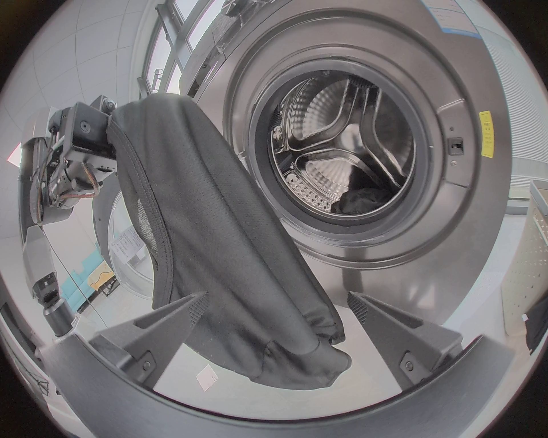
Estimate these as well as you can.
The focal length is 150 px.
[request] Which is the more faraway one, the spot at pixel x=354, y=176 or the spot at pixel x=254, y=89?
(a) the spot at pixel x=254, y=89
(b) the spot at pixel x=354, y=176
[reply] (b) the spot at pixel x=354, y=176
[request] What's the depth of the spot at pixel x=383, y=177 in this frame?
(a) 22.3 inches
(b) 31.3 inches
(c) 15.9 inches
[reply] (c) 15.9 inches
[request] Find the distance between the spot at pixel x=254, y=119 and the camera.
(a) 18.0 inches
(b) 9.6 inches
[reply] (b) 9.6 inches
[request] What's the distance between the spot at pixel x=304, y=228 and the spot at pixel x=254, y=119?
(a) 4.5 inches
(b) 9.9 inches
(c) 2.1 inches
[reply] (b) 9.9 inches
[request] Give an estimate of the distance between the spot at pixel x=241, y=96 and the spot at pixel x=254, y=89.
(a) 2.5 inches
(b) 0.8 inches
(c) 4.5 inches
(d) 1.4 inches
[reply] (d) 1.4 inches
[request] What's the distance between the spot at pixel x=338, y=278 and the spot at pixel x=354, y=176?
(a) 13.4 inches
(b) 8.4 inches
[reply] (a) 13.4 inches
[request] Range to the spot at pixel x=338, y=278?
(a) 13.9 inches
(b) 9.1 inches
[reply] (a) 13.9 inches
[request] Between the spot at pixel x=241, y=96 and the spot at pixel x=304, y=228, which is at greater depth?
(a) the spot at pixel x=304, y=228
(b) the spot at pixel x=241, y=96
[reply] (a) the spot at pixel x=304, y=228
